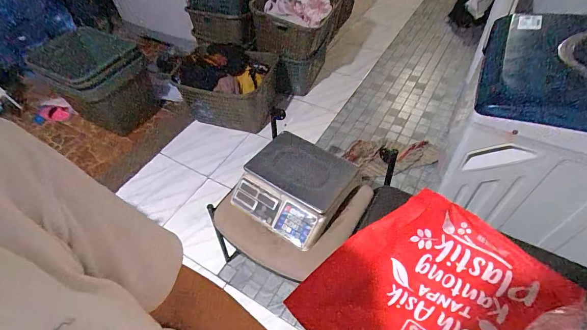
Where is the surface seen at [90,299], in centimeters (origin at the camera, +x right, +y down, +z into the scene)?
(-13.0, 8.6, 20.2)

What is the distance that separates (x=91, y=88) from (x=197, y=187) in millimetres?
1080

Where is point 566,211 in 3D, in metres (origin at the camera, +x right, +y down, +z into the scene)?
(0.600, 0.101, 0.694)

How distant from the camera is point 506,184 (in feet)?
2.397

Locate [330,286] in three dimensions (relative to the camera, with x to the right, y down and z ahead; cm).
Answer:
(6.8, 22.0, 57.4)

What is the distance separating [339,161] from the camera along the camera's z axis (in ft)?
3.546

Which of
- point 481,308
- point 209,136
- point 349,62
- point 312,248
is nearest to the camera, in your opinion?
point 481,308

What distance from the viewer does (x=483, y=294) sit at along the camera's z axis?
0.537 metres

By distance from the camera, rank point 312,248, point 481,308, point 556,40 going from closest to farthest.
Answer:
point 481,308 < point 556,40 < point 312,248

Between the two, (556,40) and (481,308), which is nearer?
(481,308)

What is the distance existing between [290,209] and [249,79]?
1329mm

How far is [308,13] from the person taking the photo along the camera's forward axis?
1920 millimetres

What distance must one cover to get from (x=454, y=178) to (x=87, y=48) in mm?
2398

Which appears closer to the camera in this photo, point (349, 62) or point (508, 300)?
point (508, 300)

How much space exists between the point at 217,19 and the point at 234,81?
0.482 metres

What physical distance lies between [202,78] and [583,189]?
223.7 cm

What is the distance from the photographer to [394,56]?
2.410m

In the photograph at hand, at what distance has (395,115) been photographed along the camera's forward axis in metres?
1.904

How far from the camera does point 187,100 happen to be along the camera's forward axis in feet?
6.330

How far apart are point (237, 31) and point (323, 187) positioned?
57.41 inches

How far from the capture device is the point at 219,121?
6.786 ft

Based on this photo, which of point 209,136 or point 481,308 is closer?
point 481,308

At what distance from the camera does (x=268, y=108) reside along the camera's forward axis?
1787mm
